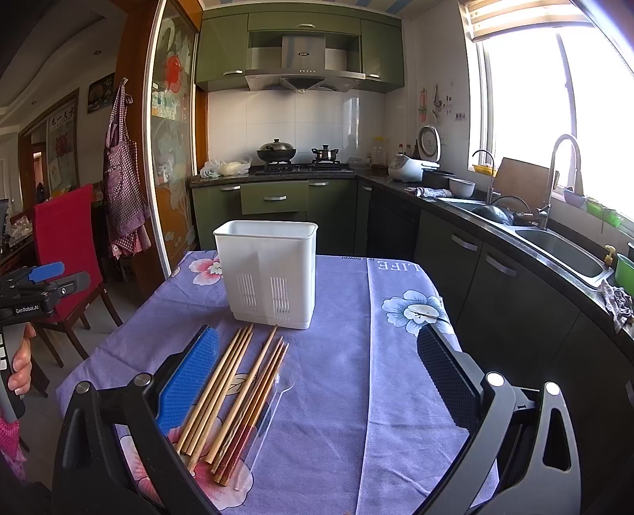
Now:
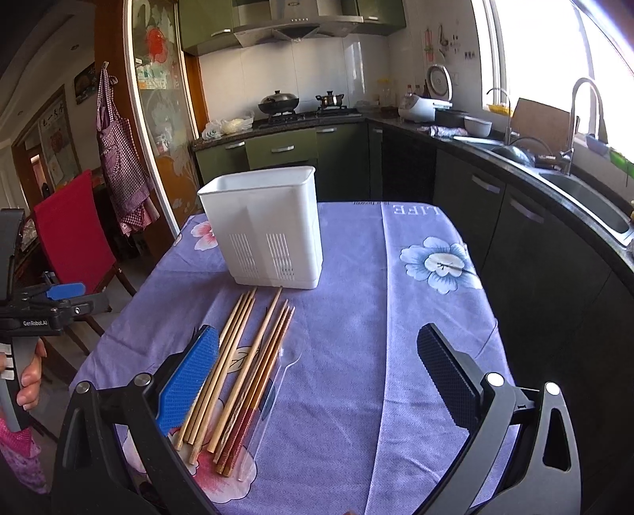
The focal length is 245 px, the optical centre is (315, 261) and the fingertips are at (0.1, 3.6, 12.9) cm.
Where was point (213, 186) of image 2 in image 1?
[226, 229]
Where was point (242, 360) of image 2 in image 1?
[240, 385]
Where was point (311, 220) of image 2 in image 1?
[310, 270]
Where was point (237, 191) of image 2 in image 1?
[250, 237]
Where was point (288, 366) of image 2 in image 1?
[282, 391]
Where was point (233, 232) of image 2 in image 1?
[241, 272]
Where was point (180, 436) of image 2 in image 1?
[178, 447]
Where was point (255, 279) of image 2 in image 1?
[253, 317]
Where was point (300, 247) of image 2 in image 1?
[299, 292]
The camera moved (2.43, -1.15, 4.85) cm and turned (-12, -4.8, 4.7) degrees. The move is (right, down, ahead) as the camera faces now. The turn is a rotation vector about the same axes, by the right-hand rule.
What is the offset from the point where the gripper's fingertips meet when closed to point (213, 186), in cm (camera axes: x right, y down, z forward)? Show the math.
Match in image 1: (226, 229)
Lens distortion: too large to triangulate
Estimated depth ≈ 30.1 cm
Right of the camera ≈ -13.8 cm
Down from the camera ≈ -10.2 cm
Offset = (right, down, depth) - fingertips = (-13.8, -10.2, 30.1) - (0.1, 3.6, 12.9) = (-13.9, -13.8, 17.2) cm
Would the fingertips close on that exact spot? no
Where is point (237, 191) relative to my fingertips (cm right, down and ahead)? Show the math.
Match in image 1: (250, 237)
Lens distortion: too large to triangulate
Estimated depth ≈ 25.3 cm
Right of the camera ≈ -8.5 cm
Down from the camera ≈ -7.7 cm
Offset = (right, down, depth) - fingertips = (-8.5, -7.7, 25.3) - (0.1, 3.6, 12.9) = (-8.6, -11.3, 12.4) cm
Would the fingertips close on that exact spot? no
